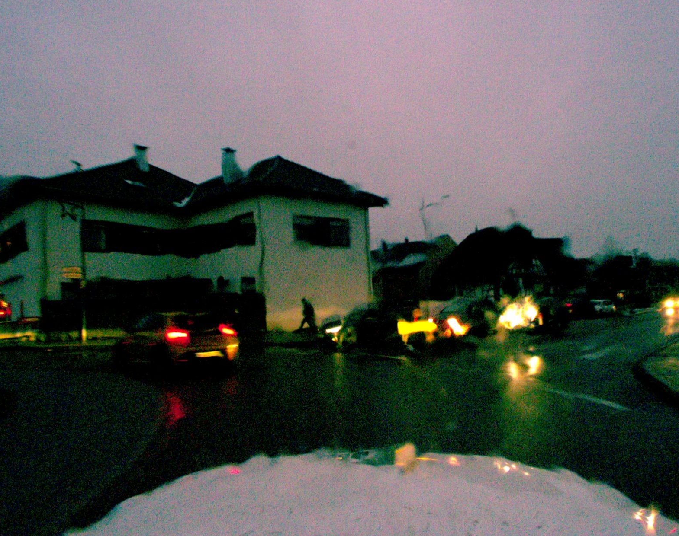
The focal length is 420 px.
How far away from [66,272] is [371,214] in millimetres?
16201

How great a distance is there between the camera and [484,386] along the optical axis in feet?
23.6

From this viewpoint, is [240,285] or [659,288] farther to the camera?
[659,288]

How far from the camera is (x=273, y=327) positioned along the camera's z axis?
21970mm

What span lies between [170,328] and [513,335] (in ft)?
44.7

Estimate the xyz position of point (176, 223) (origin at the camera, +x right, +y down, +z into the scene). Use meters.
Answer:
(-10.09, -2.72, 27.29)

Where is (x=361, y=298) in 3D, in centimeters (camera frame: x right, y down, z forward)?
(144, 182, 2543)

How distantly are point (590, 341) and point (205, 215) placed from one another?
21.4m

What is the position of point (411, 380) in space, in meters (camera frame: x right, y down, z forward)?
(1.44, 2.17, 8.05)

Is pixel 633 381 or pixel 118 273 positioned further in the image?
pixel 118 273

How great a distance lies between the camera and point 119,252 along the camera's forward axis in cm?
2471

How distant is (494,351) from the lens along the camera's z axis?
12.2m

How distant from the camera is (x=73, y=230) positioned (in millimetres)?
23280

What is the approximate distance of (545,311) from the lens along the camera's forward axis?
1831cm

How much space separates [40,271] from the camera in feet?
72.2

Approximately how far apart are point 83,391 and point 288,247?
52.0 feet

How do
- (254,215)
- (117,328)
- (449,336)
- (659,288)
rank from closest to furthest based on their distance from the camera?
(449,336) < (117,328) < (254,215) < (659,288)

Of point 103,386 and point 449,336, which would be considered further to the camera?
point 449,336

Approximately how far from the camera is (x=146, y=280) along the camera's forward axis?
25.7m

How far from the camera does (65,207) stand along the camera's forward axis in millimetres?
23153

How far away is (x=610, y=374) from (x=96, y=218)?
2512 cm

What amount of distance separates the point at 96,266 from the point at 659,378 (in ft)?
83.2

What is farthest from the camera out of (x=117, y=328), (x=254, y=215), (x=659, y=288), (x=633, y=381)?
(x=659, y=288)
